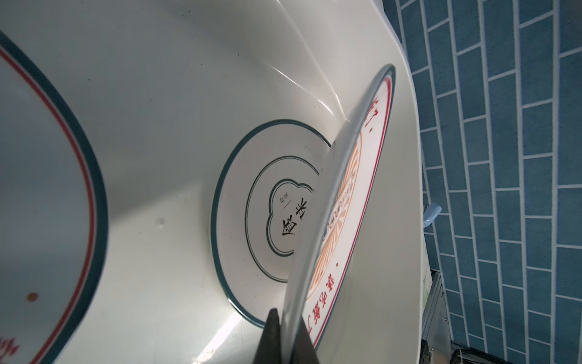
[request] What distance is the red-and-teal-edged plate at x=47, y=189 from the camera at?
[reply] 87 millimeters
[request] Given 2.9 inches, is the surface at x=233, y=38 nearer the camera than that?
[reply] no
